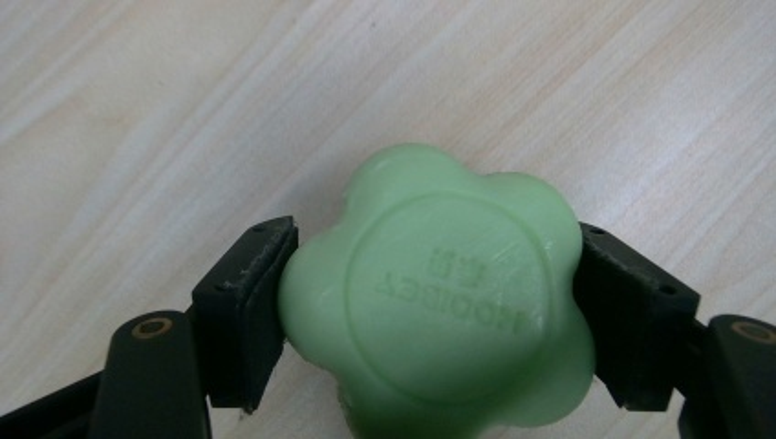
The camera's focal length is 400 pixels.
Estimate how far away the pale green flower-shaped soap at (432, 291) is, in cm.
7.8
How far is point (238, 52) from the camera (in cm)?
12.7
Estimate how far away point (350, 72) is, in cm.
12.6
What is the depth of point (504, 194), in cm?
7.7
